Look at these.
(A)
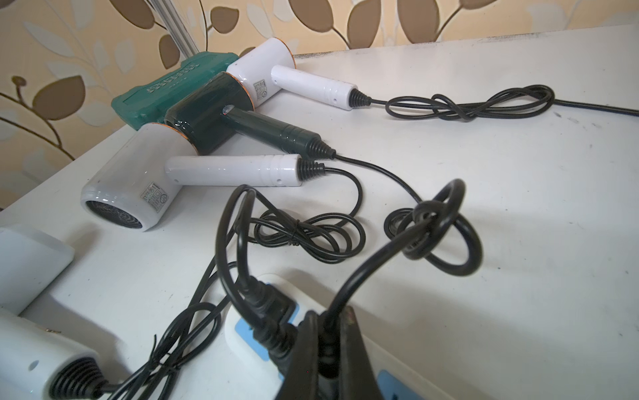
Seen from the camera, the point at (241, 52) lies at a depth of 61.2 cm.
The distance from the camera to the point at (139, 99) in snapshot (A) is 43.9 cm.
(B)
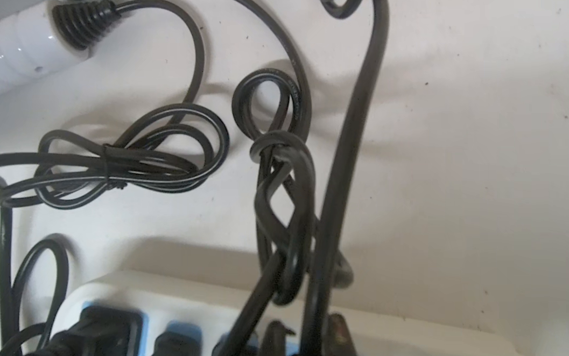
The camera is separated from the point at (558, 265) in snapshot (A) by 14.9 cm.
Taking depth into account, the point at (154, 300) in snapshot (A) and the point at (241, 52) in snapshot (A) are 61.3 cm apart.
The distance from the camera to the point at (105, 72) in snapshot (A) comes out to 52.7 cm.
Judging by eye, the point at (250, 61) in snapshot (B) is 18.9 cm from the camera.
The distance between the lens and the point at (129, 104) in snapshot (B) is 20.5 cm.
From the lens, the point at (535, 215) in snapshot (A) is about 17.3 cm away.
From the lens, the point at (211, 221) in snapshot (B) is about 18.6 cm away.
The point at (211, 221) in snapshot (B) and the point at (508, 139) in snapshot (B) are 14.3 cm apart.
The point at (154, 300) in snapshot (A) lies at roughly 20.8 cm from the camera.
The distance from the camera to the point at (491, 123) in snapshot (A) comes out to 24.9 cm.
